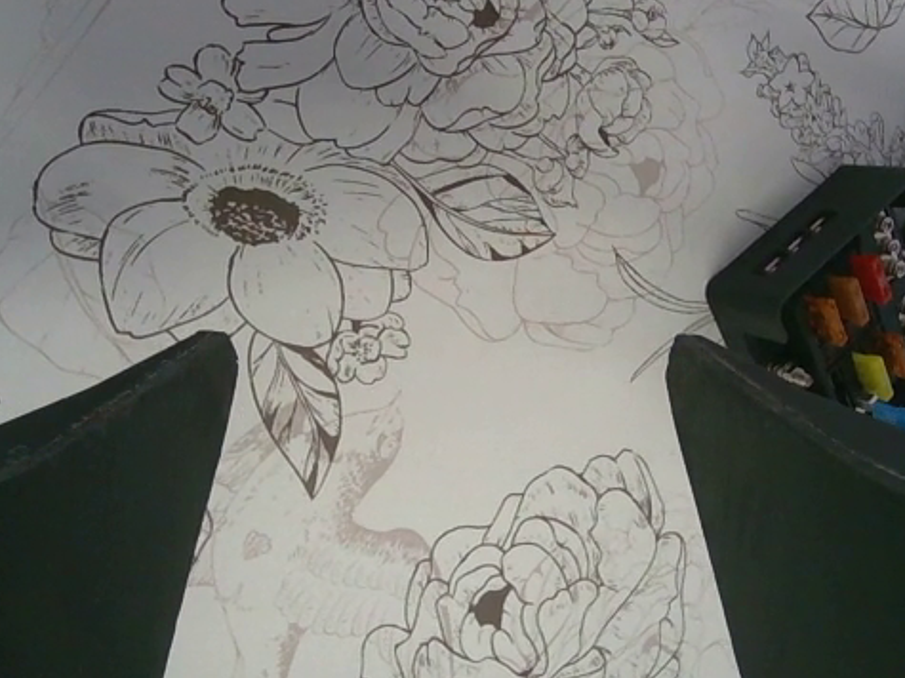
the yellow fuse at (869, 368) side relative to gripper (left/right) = right
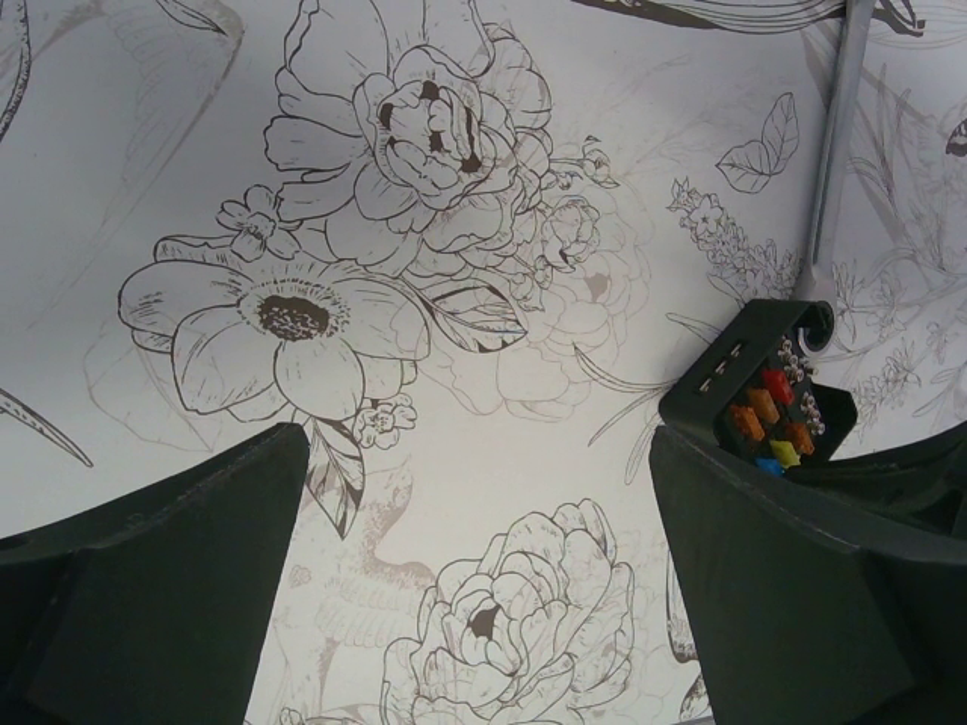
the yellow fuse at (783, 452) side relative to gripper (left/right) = right
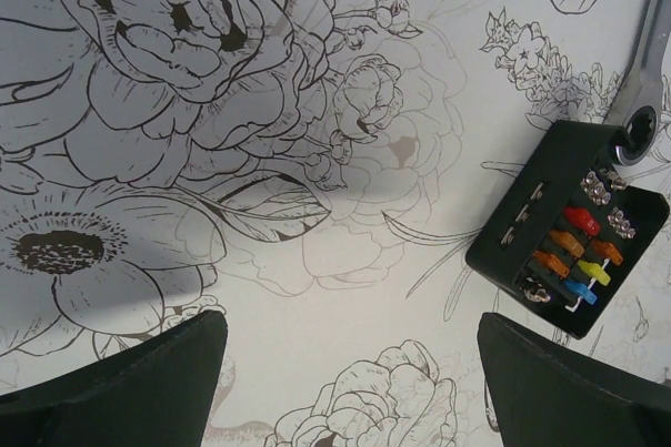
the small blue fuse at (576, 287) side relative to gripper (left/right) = right
